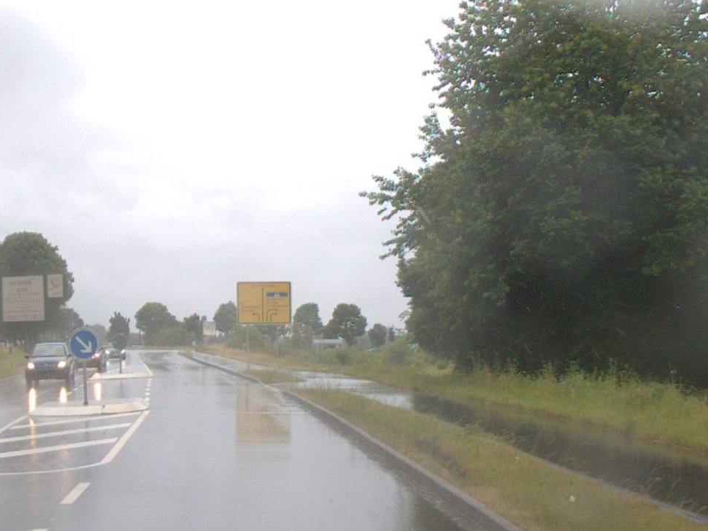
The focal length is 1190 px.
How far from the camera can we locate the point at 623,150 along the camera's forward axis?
3162 centimetres

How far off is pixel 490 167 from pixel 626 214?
4282 millimetres

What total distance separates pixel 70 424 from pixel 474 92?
18.2 meters

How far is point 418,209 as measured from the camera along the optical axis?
37.9 m

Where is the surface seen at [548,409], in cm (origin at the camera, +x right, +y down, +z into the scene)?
(376, 267, 2314)

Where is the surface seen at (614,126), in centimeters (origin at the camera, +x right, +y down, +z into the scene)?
(681, -345, 3175)

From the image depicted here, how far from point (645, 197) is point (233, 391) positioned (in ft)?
158

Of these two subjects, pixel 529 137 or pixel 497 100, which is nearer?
pixel 529 137

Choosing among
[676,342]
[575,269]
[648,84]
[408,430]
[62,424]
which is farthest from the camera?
[575,269]

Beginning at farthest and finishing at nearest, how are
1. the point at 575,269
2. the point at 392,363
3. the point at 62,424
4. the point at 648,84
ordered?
the point at 392,363 → the point at 575,269 → the point at 648,84 → the point at 62,424

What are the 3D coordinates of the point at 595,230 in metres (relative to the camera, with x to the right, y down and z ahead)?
(6.40, -0.87, 32.08)

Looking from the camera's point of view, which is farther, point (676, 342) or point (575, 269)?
point (575, 269)

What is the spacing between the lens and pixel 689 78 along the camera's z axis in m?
32.5

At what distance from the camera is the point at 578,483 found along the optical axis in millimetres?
11495

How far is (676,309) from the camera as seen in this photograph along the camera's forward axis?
114 feet

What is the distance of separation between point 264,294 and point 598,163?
48.9 meters

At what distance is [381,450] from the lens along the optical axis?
1598 centimetres

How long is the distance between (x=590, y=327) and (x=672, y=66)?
953 cm

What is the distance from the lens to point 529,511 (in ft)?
31.8

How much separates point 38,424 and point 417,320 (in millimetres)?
36623

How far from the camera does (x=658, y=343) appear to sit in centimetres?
3596

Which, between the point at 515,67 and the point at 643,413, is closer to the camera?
the point at 643,413

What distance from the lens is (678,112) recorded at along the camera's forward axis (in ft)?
111
